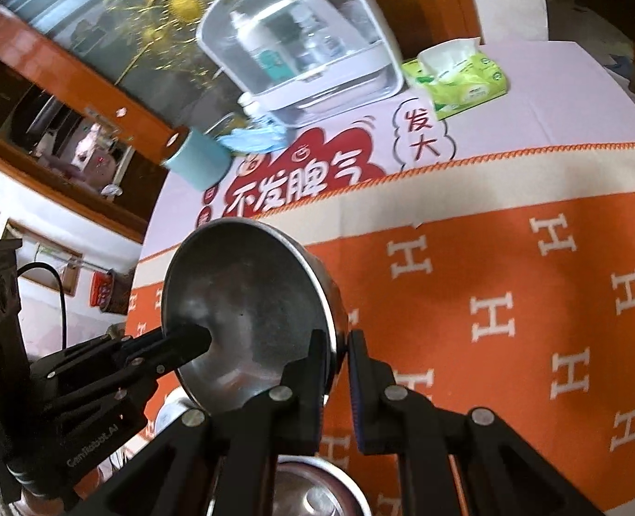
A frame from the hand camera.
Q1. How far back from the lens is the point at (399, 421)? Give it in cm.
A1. ~6.8 cm

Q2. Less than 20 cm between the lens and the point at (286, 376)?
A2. Yep

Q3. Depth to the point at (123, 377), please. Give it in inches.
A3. ~4.2 in

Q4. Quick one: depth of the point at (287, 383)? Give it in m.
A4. ~0.084 m

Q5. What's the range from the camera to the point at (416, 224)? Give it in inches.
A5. ~12.6 in

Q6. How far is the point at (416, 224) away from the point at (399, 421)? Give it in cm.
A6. ~28.2 cm

